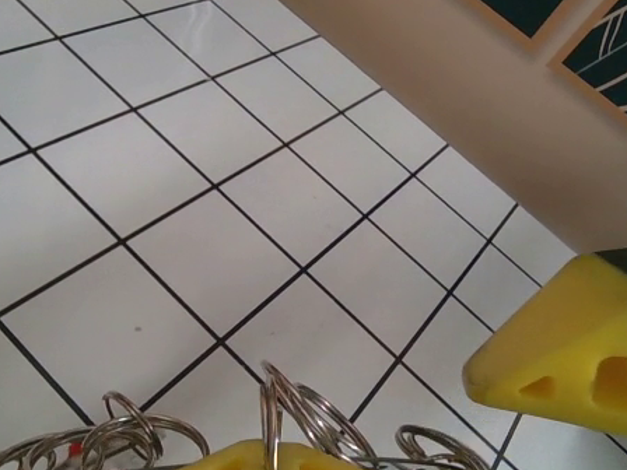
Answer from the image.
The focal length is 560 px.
depth to the spot at 252,347 (inches): 15
camera-to-spot at 374,111 distance (inches): 24
farthest of the spot at 412,107 and the spot at 223,18: spot at 412,107
the spot at 602,465 observed depth (inches): 18
distance between the spot at 223,18 and the spot at 252,347 (inches): 15
farther item, the spot at 210,325 vs the spot at 475,79: spot at 475,79
